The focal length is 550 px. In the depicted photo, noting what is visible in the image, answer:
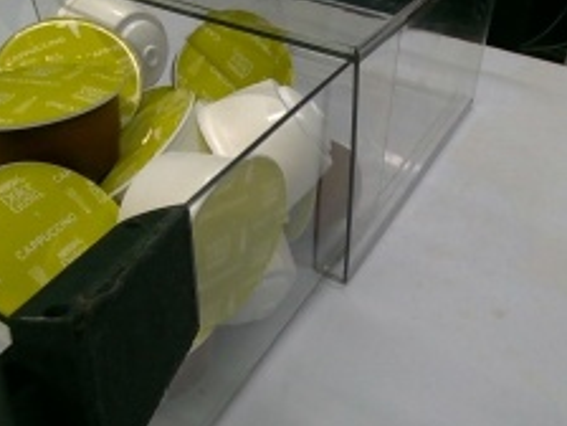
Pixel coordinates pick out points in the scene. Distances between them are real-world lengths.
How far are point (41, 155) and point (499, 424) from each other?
178mm

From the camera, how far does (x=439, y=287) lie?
243 mm

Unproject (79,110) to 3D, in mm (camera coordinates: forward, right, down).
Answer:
(169, -58, -30)

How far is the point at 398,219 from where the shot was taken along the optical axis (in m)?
0.279

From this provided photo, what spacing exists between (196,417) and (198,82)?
0.406ft

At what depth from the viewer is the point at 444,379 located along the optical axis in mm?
209

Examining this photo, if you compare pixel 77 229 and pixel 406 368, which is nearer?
pixel 77 229

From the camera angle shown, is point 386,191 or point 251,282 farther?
point 386,191

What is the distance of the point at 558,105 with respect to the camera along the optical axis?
36.1 centimetres

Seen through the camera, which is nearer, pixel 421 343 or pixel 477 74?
pixel 421 343

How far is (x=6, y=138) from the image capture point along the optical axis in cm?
16.9

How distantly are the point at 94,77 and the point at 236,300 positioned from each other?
0.276 feet

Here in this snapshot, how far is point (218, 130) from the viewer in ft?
0.622

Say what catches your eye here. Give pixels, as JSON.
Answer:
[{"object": "box", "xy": [335, 39]}]

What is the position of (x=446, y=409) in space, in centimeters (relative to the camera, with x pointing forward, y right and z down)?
(19.9, 6.1, 7.4)

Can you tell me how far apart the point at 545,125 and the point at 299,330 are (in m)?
0.226

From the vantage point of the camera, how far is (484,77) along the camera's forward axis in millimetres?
392

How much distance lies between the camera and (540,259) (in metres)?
0.252
